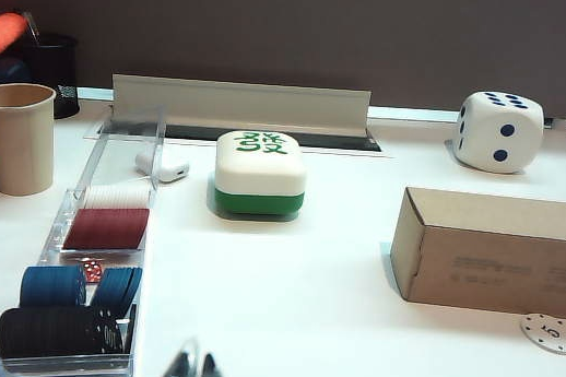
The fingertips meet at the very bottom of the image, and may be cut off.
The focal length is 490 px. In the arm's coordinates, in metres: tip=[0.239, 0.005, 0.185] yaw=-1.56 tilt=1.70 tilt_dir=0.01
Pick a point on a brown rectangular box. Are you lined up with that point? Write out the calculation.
Brown rectangular box: pixel (474, 250)
Where the gripper would land if lowered straight down: below the image
Error right in the image ≈ 0.177 m
Error up in the image ≈ 0.239 m
Image right, in the arm's axes = (cos(yaw), sin(yaw)) = (cos(-1.56), sin(-1.56)) = (0.011, -1.000)
Image up, in the arm's axes = (-sin(yaw), cos(yaw)) = (1.000, 0.011)
Move = error right × image right + error up × image up = 0.177 × (0.011, -1.000) + 0.239 × (1.000, 0.011) = (0.241, -0.174) m
Target = tip + move = (0.239, 0.005) + (0.241, -0.174) = (0.480, -0.169) m
Length of the move = √(0.241² + (-0.174)²) = 0.297 m
Lined up (within 0.02 m)? 0.297 ≥ 0.02, so no
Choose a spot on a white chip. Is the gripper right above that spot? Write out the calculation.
White chip: pixel (554, 334)
Where the gripper would land if lowered straight down: below the image
Error right in the image ≈ 0.235 m
Error up in the image ≈ 0.216 m
Image right, in the arm's axes = (cos(yaw), sin(yaw)) = (cos(-1.56), sin(-1.56)) = (0.011, -1.000)
Image up, in the arm's axes = (-sin(yaw), cos(yaw)) = (1.000, 0.011)
Move = error right × image right + error up × image up = 0.235 × (0.011, -1.000) + 0.216 × (1.000, 0.011) = (0.219, -0.233) m
Target = tip + move = (0.239, 0.005) + (0.219, -0.233) = (0.458, -0.228) m
Length of the move = √(0.219² + (-0.233)²) = 0.320 m
Lined up (within 0.02 m)? 0.320 ≥ 0.02, so no
